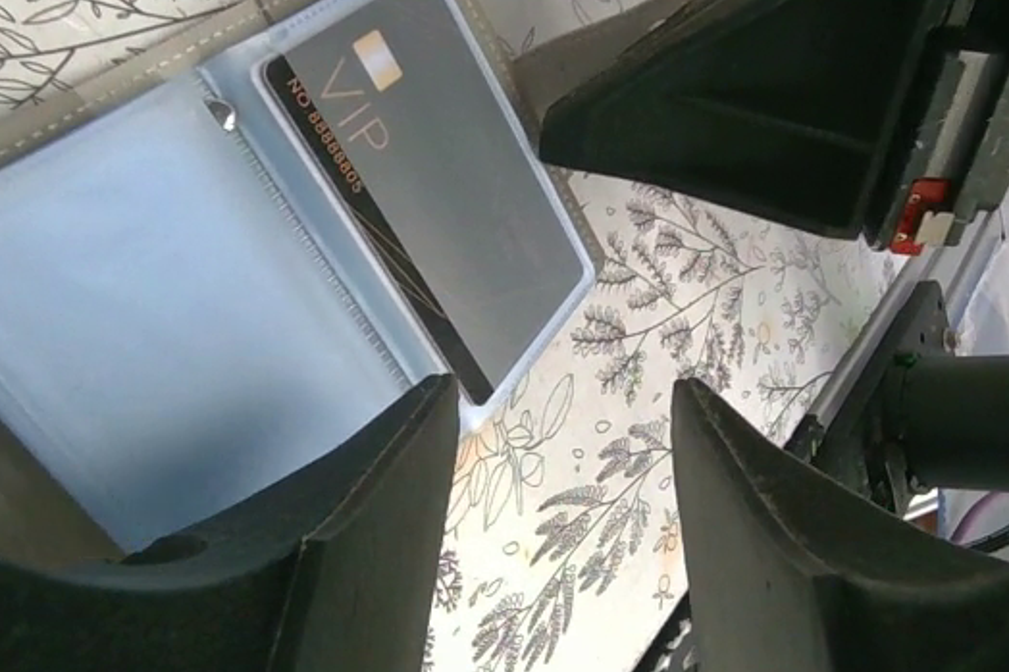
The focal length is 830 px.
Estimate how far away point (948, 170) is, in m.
0.18
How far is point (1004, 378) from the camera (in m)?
0.36
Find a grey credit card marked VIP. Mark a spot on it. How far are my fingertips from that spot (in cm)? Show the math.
Where the fingertips would meet: at (565, 393), depth ≈ 14.9 cm
Grey credit card marked VIP: at (413, 139), depth ≈ 17.8 cm
Ahead = object depth - fingertip depth = 17.8 - 14.9 = 2.9 cm
Right of the fingertips ≈ -3.3 cm
Down from the fingertips ≈ -5.1 cm
Distance = √(ahead² + right² + down²) = √(2.9² + (-3.3)² + (-5.1)²) = 6.7 cm
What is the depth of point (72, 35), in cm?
13.8
